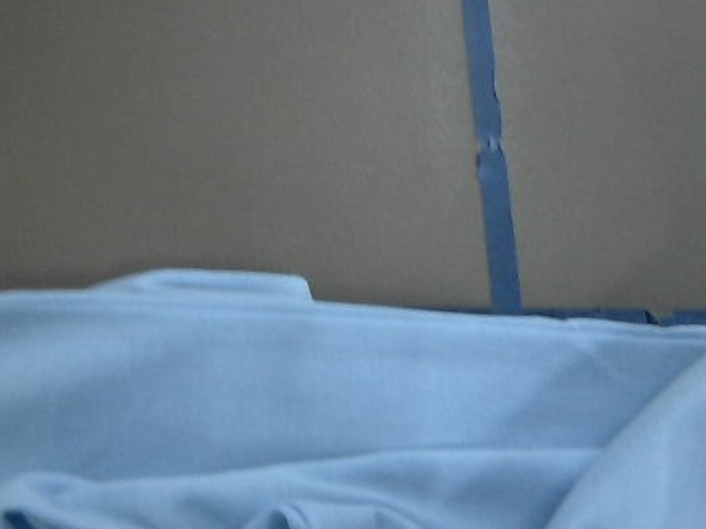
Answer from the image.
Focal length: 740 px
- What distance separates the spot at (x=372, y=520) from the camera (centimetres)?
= 18.8
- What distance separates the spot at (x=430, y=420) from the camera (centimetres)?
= 20.7
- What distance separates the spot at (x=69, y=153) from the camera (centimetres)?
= 21.4
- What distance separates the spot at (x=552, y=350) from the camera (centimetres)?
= 21.9
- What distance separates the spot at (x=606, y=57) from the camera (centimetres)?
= 26.1
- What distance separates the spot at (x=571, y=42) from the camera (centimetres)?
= 26.1
